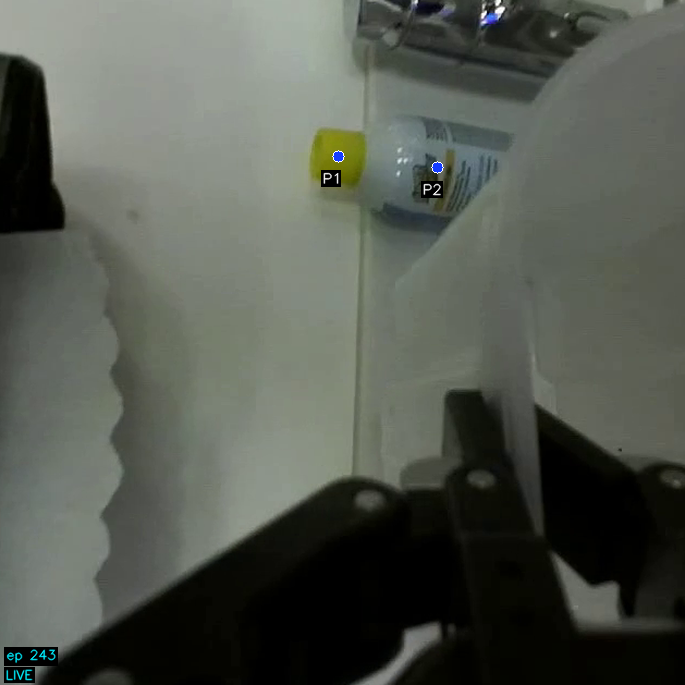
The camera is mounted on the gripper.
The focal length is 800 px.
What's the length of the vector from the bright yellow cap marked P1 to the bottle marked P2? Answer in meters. 0.060 m
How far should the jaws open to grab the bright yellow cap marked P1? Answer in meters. 0.032 m
